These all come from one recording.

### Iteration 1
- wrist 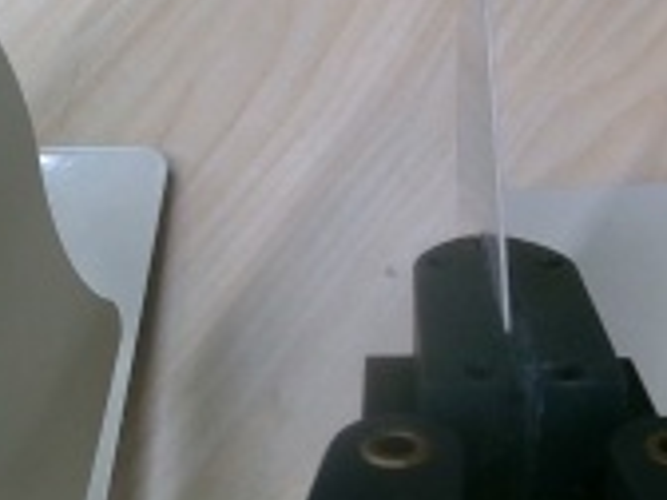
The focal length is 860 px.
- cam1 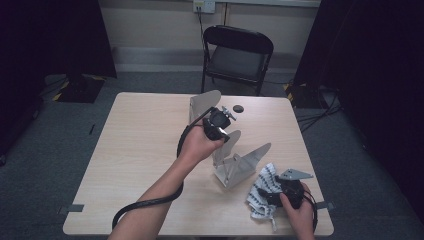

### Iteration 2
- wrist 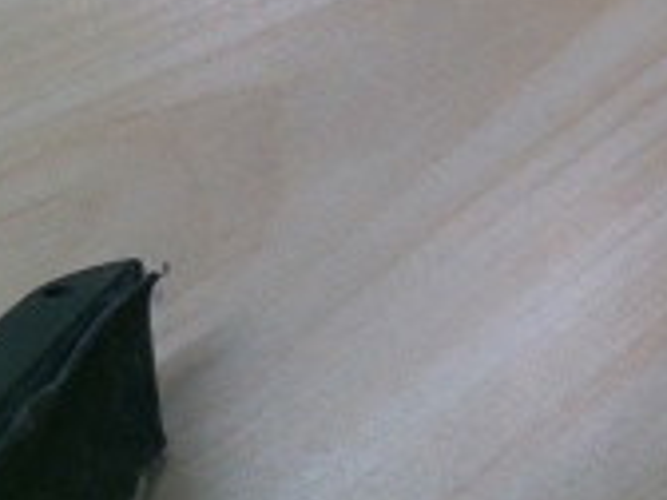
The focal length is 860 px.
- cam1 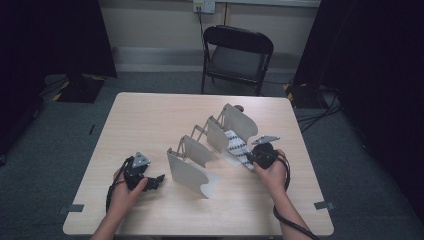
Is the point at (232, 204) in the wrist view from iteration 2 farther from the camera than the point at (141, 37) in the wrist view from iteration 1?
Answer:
no
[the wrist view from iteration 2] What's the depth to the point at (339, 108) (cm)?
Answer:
12.8 cm
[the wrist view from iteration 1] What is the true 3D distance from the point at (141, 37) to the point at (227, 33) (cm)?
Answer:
3.1 cm
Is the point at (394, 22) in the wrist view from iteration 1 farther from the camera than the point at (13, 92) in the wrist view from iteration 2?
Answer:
yes
